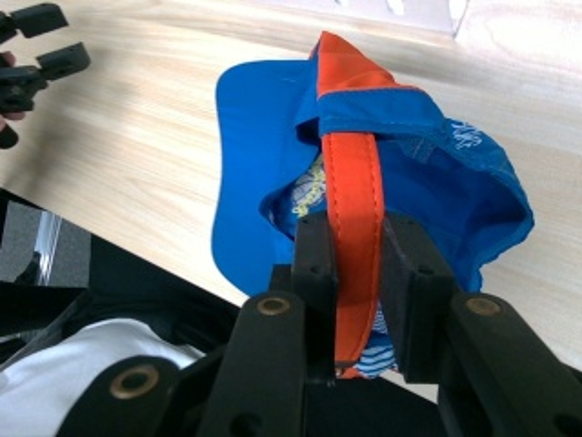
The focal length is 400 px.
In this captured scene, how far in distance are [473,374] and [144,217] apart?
1.223 feet

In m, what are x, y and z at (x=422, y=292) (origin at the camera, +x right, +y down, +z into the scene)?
(0.025, 0.014, 0.073)

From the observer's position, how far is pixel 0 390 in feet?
1.289

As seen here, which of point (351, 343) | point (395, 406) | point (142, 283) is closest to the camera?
point (351, 343)

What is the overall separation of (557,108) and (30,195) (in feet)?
1.701

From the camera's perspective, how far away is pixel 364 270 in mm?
108

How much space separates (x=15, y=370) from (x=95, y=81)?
30.1 cm

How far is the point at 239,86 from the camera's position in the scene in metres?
0.290

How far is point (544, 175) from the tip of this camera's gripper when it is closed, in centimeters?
19.2

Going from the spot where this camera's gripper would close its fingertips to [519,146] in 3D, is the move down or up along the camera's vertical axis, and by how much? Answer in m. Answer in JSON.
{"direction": "up", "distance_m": 0.052}

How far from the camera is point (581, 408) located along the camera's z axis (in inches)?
1.81

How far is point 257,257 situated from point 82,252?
1270mm

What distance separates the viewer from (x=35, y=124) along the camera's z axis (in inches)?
18.10

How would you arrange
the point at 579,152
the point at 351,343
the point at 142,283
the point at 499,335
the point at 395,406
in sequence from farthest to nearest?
1. the point at 142,283
2. the point at 395,406
3. the point at 579,152
4. the point at 351,343
5. the point at 499,335

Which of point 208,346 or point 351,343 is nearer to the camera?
point 351,343

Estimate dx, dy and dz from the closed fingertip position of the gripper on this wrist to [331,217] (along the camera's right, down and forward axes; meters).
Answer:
(-0.006, -0.007, -0.005)

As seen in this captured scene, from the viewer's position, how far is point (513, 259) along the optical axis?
24.7 centimetres

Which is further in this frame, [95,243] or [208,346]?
[95,243]

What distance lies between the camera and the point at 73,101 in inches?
16.95

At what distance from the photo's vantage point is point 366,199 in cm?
10.5

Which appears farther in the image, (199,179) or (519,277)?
(199,179)

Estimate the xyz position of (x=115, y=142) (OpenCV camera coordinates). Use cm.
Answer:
(-17.3, -7.5, 40.5)

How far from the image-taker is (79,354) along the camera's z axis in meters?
0.397

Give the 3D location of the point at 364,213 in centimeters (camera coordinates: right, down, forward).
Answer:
(2.0, -0.1, 10.5)

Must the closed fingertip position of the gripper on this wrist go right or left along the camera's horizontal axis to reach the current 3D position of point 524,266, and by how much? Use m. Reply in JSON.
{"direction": "right", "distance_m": 0.134}

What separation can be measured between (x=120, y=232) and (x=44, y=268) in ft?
4.231

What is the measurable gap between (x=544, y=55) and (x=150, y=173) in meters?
0.333
